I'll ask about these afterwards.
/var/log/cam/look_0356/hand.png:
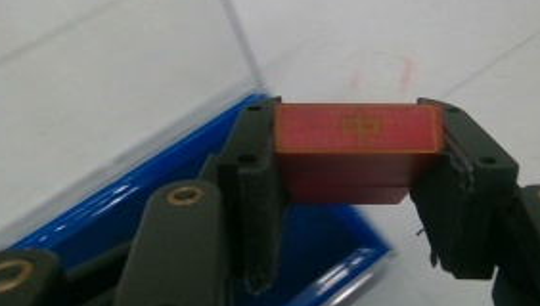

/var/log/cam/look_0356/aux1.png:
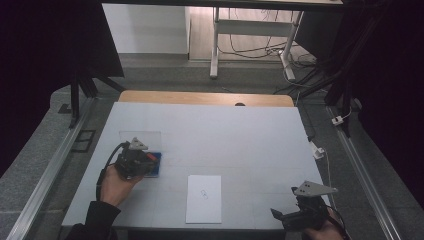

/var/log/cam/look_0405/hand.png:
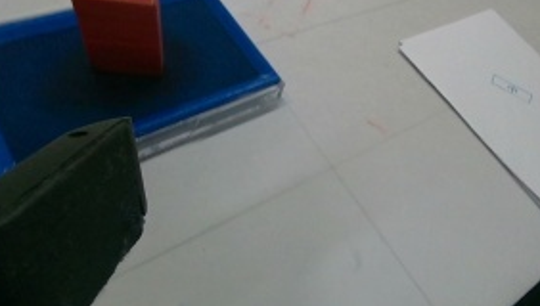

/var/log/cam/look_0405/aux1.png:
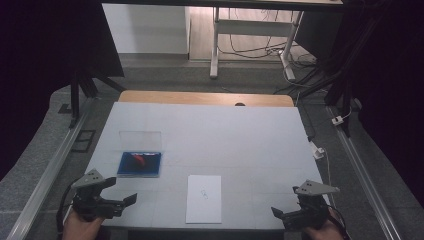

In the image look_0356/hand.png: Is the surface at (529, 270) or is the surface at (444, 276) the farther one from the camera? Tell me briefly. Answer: The surface at (444, 276) is the more distant one.
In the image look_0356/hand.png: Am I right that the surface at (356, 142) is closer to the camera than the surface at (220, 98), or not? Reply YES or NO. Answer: YES
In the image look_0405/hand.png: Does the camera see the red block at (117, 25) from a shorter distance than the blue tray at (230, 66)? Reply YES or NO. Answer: YES
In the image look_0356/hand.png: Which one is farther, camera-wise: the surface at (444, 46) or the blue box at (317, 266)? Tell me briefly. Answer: The surface at (444, 46) is deeper.
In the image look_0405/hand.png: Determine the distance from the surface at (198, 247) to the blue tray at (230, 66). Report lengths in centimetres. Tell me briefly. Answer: That's roughly 9.7 cm.
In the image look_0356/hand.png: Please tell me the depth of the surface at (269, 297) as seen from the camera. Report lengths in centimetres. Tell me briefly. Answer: Somewhere near 14.3 cm.
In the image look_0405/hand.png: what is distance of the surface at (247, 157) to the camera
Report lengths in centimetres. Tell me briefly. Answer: Around 21.4 cm.
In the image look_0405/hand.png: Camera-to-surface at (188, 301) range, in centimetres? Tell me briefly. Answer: Somewhere near 17.3 cm.
